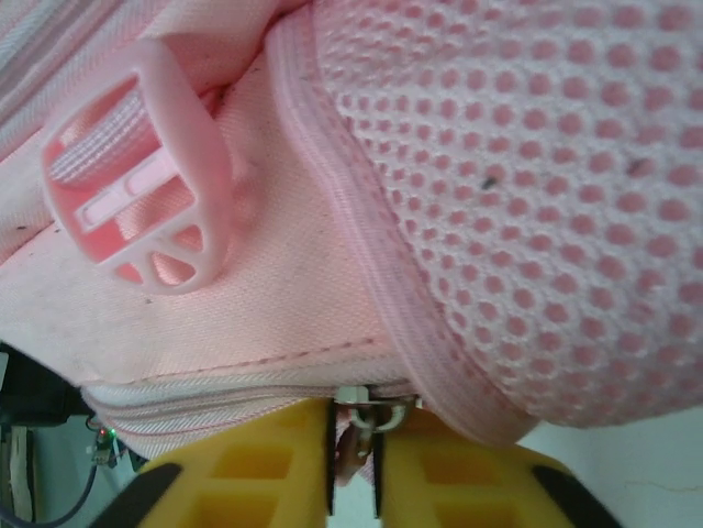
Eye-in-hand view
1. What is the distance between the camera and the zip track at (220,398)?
Somewhere near 10.5 centimeters.
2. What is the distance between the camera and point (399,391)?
Somewhere near 7.8 centimeters.
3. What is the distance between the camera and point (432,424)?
Somewhere near 7.6 centimeters.
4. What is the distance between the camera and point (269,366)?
Somewhere near 8.8 centimeters.
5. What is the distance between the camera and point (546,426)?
Somewhere near 19.2 centimeters.
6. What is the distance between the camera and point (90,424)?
Somewhere near 51.2 centimeters.
